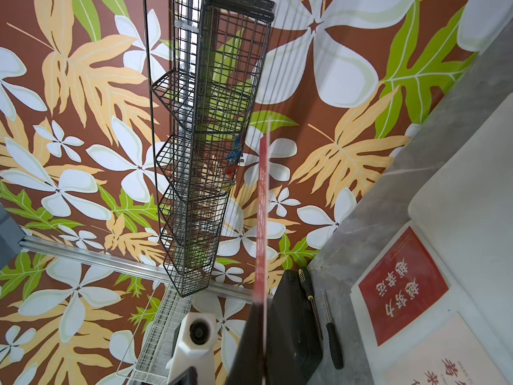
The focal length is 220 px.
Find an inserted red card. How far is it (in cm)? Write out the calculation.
Pixel: (404, 285)
Edge pixels: (376, 263), (418, 316)
Apparent size = sqrt((418 - 376)^2 + (316 - 263)^2) = 68 px
True size ≈ 9.2 cm
Distance = focal length * true size / apparent size = 220 * 9.2 / 68 = 29.8 cm
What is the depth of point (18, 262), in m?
0.737
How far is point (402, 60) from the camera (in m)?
0.329
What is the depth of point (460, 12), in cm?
28.7
